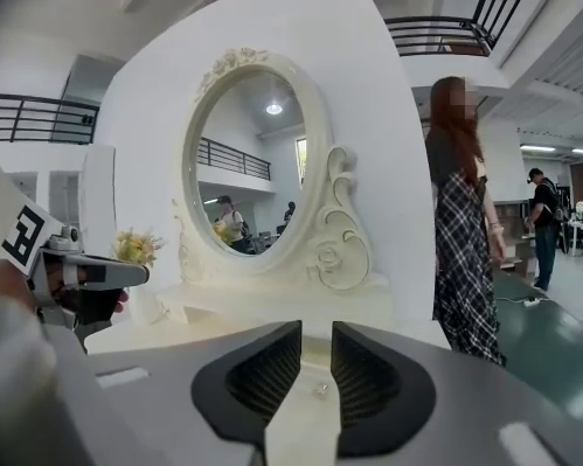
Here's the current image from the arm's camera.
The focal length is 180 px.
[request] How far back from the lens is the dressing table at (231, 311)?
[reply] 40 centimeters
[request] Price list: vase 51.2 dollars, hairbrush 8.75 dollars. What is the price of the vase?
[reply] The vase costs 51.2 dollars.
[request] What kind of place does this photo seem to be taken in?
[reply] It is a large indoor space with white walls and upper levels that have black railings.
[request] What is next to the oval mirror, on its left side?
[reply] A bunch of yellowish flowers is to the left of the oval mirror.
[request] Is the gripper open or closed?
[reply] The gripper is open, with a gap between its two black fingertips.
